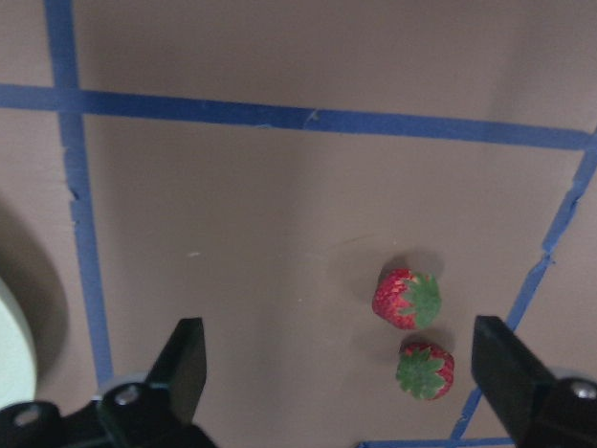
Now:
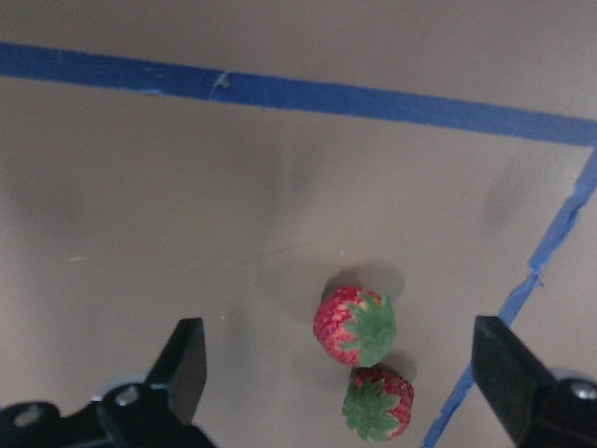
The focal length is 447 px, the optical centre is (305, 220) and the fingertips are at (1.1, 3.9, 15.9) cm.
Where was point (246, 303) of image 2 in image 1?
[319, 287]
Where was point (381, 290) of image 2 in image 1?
[426, 270]
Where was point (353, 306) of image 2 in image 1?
[407, 280]
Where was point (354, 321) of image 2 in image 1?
[409, 291]
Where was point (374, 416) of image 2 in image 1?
[424, 376]
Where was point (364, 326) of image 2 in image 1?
[417, 295]
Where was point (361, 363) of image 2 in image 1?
[416, 325]
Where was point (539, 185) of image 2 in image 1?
[544, 182]
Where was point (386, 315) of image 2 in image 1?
[434, 287]
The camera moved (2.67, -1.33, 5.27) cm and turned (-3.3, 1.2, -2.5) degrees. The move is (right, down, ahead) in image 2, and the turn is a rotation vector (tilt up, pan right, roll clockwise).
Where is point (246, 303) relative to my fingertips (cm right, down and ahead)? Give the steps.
In image 1: (319, 287)
Lens distortion: small
With the camera's turn undone = (319, 287) rotated by (3.3, -1.2, 2.5) degrees = (307, 261)
Parallax in x = 307 - 246 = 61 px
Pixels from centre = 307 - 305 = 2 px
Depth = (focal length * move right - pixels from centre * move ahead) / parallax = (447 * 2.67 - 2 * 5.27) / 61 = (1193.49 - 10.54) / 61 = 1182.95 / 61 = 19.4 cm
Right of the camera = (x - centre x) * depth / focal length = (246 - 305) * 19.4 / 447 = -2.6 cm
Down from the camera = (y - centre y) * depth / focal length = (303 - 220) * 19.4 / 447 = 3.6 cm
Offset = (right, down, depth) - fingertips = (-2.6, 3.6, 19.4) - (1.1, 3.9, 15.9) = (-3.7, -0.3, 3.5) cm
Would closing now pinch that exact spot? no
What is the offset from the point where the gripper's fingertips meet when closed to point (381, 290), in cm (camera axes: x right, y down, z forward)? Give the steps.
In image 1: (426, 270)
Lens distortion: small
With the camera's turn undone = (426, 270) rotated by (3.3, -1.2, 2.5) degrees = (414, 249)
Parallax in y = 249 - 290 = -41 px
Pixels from centre = 249 - 220 = 29 px
Depth = (focal length * move down - pixels from centre * move ahead) / parallax = (447 * (-1.33) - 29 * 5.27) / (-41) = (-594.51 - 152.83) / (-41) = -747.34 / (-41) = 18.2 cm
Right of the camera = (x - centre x) * depth / focal length = (381 - 305) * 18.2 / 447 = 3.1 cm
Down from the camera = (y - centre y) * depth / focal length = (290 - 220) * 18.2 / 447 = 2.9 cm
Offset = (right, down, depth) - fingertips = (3.1, 2.9, 18.2) - (1.1, 3.9, 15.9) = (2.0, -1.0, 2.3) cm
Would closing now pinch that exact spot? no
